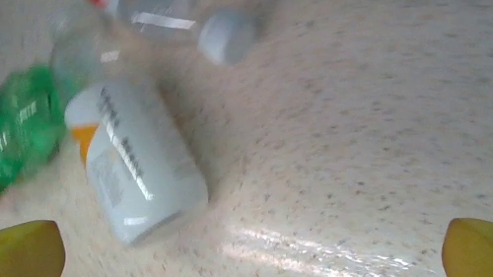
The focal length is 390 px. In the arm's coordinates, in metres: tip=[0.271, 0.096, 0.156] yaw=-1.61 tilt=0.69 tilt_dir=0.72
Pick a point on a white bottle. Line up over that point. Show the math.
White bottle: at (130, 166)
Going straight down, the gripper lands at: (378, 161)
Error right in the picture ≈ -0.130 m
Error up in the picture ≈ -0.003 m
Picture right, in the arm's axes = (cos(yaw), sin(yaw)) = (cos(-1.61), sin(-1.61)) = (-0.039, -0.999)
Picture up, in the arm's axes = (-sin(yaw), cos(yaw)) = (0.999, -0.039)
Move = error right · picture right + error up · picture up = -0.130 · (-0.039, -0.999) + (-0.003) · (0.999, -0.039) = (0.002, 0.130) m
Target = tip + move = (0.271, 0.096) + (0.002, 0.130) = (0.273, 0.226) m
Length of the move = √(0.002² + 0.130²) = 0.130 m
Lined up to begin with (within 0.02 m)? 0.130 ≥ 0.02, so no
